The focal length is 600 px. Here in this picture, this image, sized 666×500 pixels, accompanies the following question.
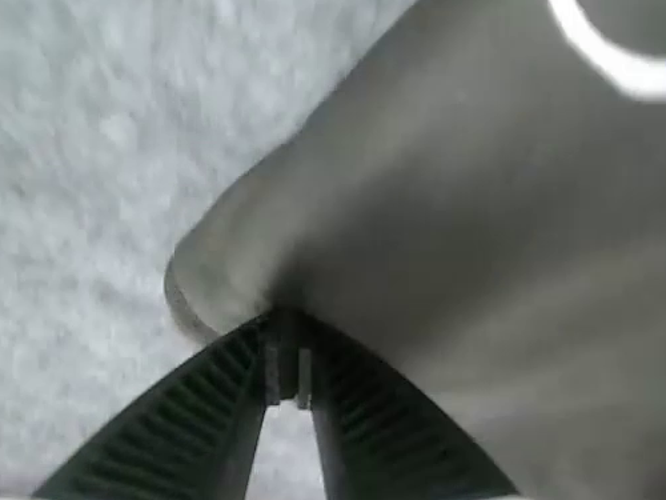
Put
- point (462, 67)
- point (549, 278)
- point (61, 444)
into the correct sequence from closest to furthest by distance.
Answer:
point (462, 67) → point (549, 278) → point (61, 444)

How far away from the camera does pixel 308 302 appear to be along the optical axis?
138 mm

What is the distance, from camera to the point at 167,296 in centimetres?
15.7

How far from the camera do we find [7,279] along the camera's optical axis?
0.157 meters

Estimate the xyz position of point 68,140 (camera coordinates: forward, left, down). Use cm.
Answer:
(12.7, 5.6, -2.3)

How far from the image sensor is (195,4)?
0.344 ft

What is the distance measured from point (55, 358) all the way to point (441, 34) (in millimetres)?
142

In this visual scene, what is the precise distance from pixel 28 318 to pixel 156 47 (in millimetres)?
94

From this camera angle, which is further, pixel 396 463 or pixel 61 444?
pixel 61 444

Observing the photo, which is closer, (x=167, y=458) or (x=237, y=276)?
(x=167, y=458)

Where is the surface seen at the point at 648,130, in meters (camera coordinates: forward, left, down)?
(0.107, -0.057, -0.022)

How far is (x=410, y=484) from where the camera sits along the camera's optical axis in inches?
3.38

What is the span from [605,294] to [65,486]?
4.20 inches

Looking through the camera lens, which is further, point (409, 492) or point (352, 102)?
point (352, 102)

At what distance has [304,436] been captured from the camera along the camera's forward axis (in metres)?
0.199

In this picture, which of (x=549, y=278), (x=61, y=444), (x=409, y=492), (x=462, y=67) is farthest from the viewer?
(x=61, y=444)

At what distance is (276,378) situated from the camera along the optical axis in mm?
120

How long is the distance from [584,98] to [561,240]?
0.029 metres

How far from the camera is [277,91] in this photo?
114mm

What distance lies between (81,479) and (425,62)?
0.086 m

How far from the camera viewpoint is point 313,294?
0.136m

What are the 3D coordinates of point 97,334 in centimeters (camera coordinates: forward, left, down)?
(16.9, 6.6, 2.3)
